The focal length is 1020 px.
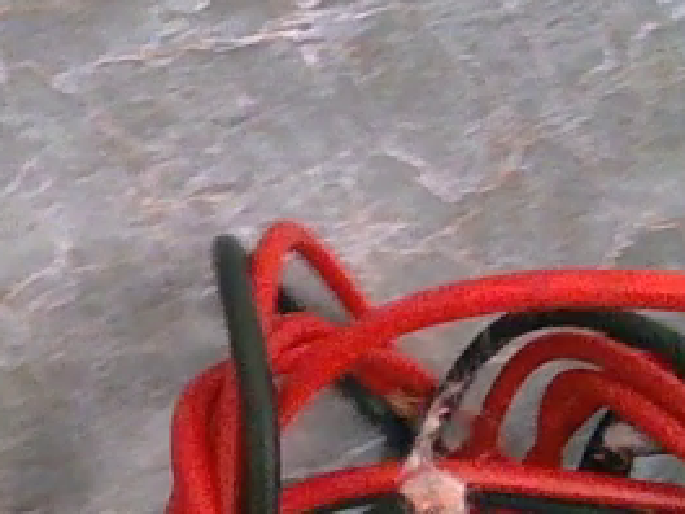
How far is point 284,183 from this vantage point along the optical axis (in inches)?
5.34

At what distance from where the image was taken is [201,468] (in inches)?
3.65

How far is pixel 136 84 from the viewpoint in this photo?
12.8 cm

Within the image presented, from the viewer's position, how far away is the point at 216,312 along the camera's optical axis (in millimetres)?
128

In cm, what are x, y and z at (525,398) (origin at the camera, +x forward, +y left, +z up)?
(14.6, -2.5, -2.0)

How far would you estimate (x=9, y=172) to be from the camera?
11.8cm

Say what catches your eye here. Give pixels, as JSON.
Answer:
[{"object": "cables", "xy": [569, 484]}]

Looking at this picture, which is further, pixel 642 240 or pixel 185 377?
pixel 642 240

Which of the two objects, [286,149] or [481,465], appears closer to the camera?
[481,465]

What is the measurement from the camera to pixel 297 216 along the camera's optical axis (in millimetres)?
136

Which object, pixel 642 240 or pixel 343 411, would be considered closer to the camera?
pixel 343 411

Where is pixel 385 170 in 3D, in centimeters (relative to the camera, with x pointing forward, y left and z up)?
(14.4, -0.6, 1.2)

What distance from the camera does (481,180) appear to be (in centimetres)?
15.1

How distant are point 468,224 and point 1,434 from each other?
0.235 ft

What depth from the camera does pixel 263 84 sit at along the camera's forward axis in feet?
0.449

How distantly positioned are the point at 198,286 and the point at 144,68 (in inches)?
1.11

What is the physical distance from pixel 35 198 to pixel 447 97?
62 mm
